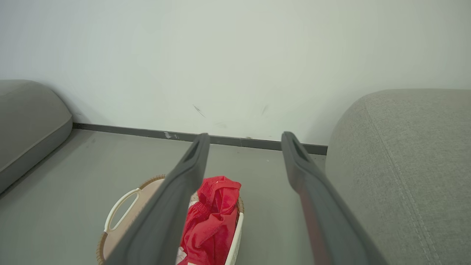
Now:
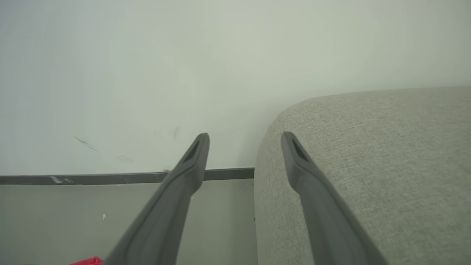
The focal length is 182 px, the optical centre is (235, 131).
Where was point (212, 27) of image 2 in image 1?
[317, 34]
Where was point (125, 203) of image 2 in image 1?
[217, 157]
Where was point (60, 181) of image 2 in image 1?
[170, 136]
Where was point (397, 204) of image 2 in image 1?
[433, 135]
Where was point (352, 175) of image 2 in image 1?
[411, 124]
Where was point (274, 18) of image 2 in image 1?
[365, 29]
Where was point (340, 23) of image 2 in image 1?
[418, 35]
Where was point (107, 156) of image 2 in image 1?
[210, 121]
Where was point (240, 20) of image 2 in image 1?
[339, 30]
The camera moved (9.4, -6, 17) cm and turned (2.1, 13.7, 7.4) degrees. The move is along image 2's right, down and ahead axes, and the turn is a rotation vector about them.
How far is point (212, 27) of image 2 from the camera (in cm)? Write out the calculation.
Match in image 1: (317, 34)
Lens distortion: small
With the camera's turn undone = (317, 34) rotated by (-2.1, -13.7, -7.4) degrees = (257, 42)
Parallax in x = 257 − 212 = 45 px
Pixels from centre = 257 − 235 = 22 px
Depth = (focal length × move right − pixels from centre × move ahead) ÷ parallax = (182 × 9.4 − 22 × 17) ÷ 45 = (1710.8 − 374) ÷ 45 = 1336.8 ÷ 45 = 29.7 cm
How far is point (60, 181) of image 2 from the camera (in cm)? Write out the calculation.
Match in image 1: (170, 136)
Lens distortion: too large to triangulate
Depth ≈ 57.8 cm
